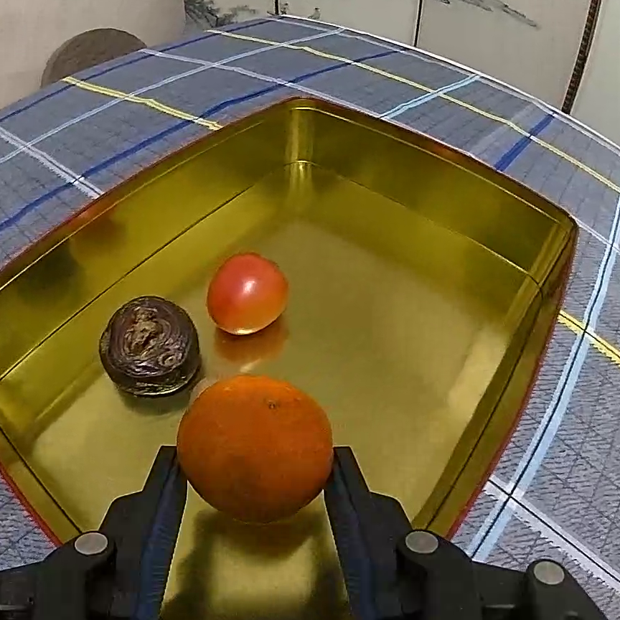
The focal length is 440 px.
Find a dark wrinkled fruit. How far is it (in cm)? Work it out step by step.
Position in the image: (151, 346)
Endpoints: (140, 296), (157, 397)
Size in the image = √((157 - 140)² + (397 - 296)²) = 102 px
Real size ≈ 3.9 cm
Distance from the camera = focal length × real size / size in the image = 440 × 3.9 / 102 = 16.8 cm
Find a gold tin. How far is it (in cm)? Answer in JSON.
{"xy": [436, 174], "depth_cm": 20.9}
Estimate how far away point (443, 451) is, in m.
0.155
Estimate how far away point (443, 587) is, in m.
0.061
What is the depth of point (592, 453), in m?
0.148
